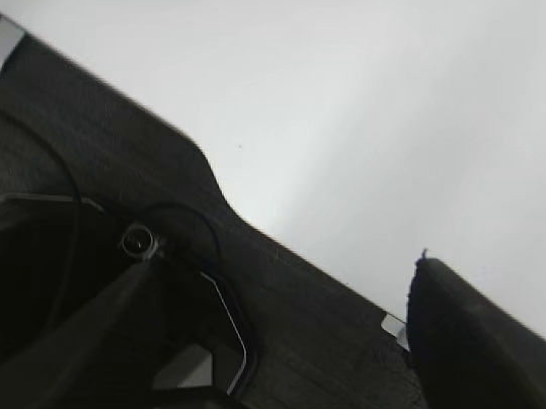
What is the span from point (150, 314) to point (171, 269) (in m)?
0.783

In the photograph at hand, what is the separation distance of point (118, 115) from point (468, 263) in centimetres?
84.6

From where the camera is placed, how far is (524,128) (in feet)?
0.915

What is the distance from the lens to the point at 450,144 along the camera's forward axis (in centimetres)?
28.1

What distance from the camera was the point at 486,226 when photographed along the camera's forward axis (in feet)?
0.903

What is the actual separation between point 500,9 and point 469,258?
146 millimetres

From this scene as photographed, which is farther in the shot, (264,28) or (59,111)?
(59,111)

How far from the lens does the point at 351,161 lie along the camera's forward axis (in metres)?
0.285

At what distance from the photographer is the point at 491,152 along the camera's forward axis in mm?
279

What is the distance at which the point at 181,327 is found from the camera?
0.815m

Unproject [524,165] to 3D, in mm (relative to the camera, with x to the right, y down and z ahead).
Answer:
(142, -22, 277)

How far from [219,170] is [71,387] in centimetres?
22.3

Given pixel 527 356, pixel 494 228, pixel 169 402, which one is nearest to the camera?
pixel 527 356

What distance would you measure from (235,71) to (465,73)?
134 mm

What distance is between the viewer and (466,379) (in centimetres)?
8.9

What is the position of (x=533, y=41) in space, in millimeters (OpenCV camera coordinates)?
(151, -95, 283)

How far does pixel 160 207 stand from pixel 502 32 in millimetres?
765

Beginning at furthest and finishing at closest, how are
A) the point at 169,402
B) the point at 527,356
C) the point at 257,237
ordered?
the point at 257,237 > the point at 169,402 > the point at 527,356

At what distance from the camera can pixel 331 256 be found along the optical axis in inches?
11.08

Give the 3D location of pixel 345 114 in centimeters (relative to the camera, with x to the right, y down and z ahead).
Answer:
(4.3, -5.2, 28.8)

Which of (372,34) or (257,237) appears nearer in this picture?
(372,34)

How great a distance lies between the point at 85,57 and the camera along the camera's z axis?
30.3 cm

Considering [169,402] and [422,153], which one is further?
[422,153]
